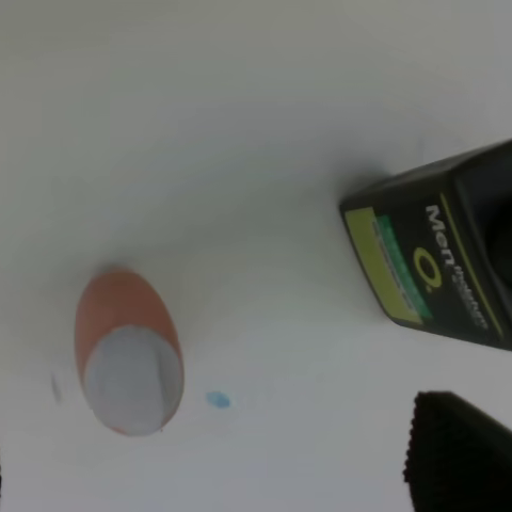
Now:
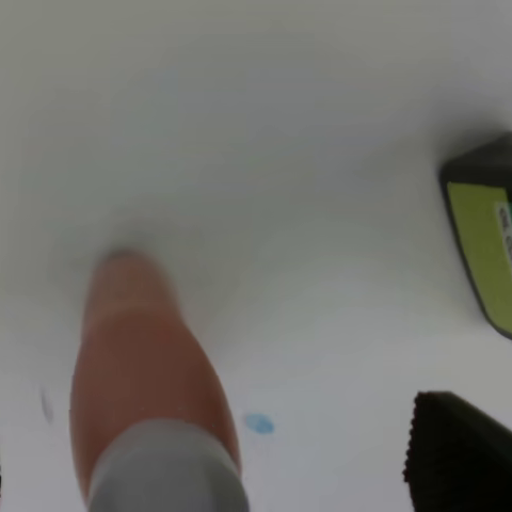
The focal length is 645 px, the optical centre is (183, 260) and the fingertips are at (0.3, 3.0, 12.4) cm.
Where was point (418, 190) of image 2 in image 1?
[326, 219]
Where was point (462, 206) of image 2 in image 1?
[353, 226]
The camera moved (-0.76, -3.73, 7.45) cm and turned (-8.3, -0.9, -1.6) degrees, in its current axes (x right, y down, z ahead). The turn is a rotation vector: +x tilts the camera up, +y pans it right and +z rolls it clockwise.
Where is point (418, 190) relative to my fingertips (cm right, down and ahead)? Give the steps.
Match in image 1: (326, 219)
Lens distortion: small
With the camera's turn undone = (326, 219) rotated by (8.3, 0.9, 1.6) degrees = (342, 128)
Parallax in x = 342 - 418 = -76 px
Pixels from centre = 342 - 183 = 159 px
Depth = (focal length · move right - pixels from centre · move ahead) / parallax = (645 · (-0.76) - 159 · 7.45) / (-76) = (-490.2 - 1184.55) / (-76) = -1674.75 / (-76) = 22.0 cm
Right of the camera = (x - centre x) · depth / focal length = (418 - 183) · 22.0 / 645 = 8.0 cm
Down from the camera = (y - centre y) · depth / focal length = (190 - 260) · 22.0 / 645 = -2.4 cm
From the fingertips = (right, down, depth) - fingertips = (8.0, -2.4, 22.0) - (0.3, 3.0, 12.4) = (7.7, -5.4, 9.6) cm
If I closed now, would that point be between the fingertips? no
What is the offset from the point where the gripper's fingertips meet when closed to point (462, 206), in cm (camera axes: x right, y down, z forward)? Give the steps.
Match in image 1: (353, 226)
Lens distortion: small
With the camera's turn undone = (353, 226) rotated by (8.3, 0.9, 1.6) degrees = (369, 136)
Parallax in x = 369 - 462 = -93 px
Pixels from centre = 369 - 183 = 186 px
Depth = (focal length · move right - pixels from centre · move ahead) / parallax = (645 · (-0.76) - 186 · 7.45) / (-93) = (-490.2 - 1385.7) / (-93) = -1875.9 / (-93) = 20.2 cm
Right of the camera = (x - centre x) · depth / focal length = (462 - 183) · 20.2 / 645 = 8.7 cm
Down from the camera = (y - centre y) · depth / focal length = (206 - 260) · 20.2 / 645 = -1.7 cm
From the fingertips = (right, down, depth) - fingertips = (8.7, -1.7, 20.2) - (0.3, 3.0, 12.4) = (8.4, -4.7, 7.8) cm
If I closed now, would that point be between the fingertips? no
